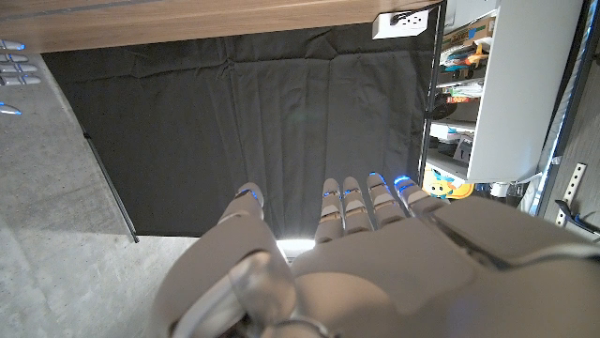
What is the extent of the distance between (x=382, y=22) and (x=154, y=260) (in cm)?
171.6

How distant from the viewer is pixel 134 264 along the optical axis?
1.236 m

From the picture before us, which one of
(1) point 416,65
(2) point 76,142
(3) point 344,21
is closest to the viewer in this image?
(3) point 344,21

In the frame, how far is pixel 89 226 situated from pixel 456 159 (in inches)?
95.06

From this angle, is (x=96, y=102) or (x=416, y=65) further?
(x=96, y=102)

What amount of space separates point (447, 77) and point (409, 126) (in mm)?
1204

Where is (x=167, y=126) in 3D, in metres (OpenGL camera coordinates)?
(-0.603, 0.219, -0.938)

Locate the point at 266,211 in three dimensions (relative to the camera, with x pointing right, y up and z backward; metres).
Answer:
(-0.173, -0.150, -1.049)

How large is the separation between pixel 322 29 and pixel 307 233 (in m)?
0.804

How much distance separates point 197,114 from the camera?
0.901m

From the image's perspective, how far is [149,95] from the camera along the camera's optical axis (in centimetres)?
88.7

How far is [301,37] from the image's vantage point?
75.6cm

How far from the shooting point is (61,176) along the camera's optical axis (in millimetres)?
902

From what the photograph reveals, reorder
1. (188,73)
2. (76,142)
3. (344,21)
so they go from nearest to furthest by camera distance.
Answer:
(344,21) < (188,73) < (76,142)

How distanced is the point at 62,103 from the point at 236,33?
88.1 cm

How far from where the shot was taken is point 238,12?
1.798 ft

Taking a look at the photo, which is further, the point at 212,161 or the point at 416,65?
the point at 212,161

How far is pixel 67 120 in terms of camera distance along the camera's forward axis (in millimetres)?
934

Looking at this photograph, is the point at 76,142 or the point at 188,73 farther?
the point at 76,142

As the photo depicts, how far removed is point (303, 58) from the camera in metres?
0.782

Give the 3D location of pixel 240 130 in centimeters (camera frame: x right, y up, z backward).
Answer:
(-26.5, 19.8, -91.2)

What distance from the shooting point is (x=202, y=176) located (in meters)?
1.017

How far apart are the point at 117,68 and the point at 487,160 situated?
2035mm
